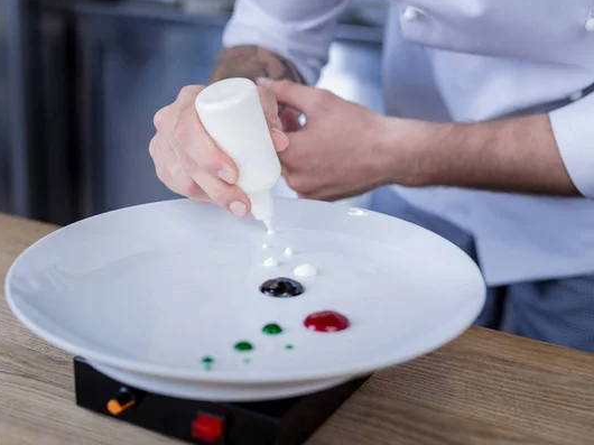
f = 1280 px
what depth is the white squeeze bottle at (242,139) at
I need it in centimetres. 86.1
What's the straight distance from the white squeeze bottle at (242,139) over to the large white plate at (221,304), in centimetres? 11.4
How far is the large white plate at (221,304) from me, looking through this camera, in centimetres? 82.8
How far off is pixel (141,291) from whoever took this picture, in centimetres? 83.6
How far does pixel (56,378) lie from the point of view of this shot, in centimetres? 85.0
